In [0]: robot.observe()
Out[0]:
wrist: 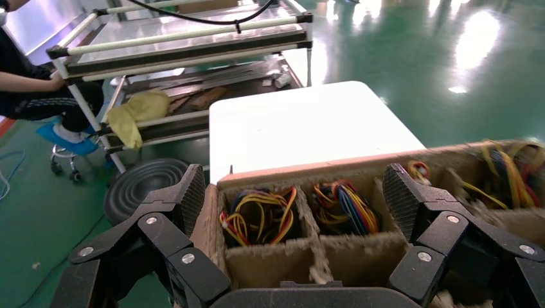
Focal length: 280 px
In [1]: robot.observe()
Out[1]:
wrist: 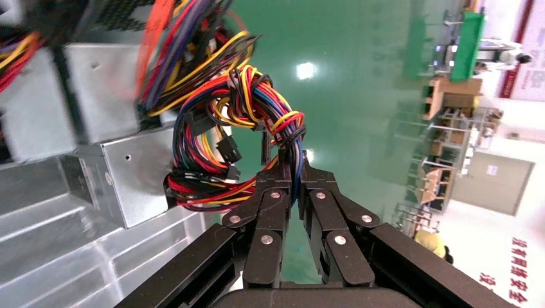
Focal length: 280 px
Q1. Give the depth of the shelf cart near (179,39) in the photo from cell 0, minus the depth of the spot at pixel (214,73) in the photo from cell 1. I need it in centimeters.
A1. 107.9 centimetres

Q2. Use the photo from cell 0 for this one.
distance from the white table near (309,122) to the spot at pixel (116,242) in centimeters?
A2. 83.9 centimetres

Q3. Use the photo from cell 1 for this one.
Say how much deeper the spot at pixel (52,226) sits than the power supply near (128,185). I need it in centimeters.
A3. 9.9 centimetres

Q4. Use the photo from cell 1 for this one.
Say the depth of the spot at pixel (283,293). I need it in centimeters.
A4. 6.5 centimetres

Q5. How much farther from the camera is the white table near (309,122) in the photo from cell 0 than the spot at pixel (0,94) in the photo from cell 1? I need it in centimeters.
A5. 75.9 centimetres

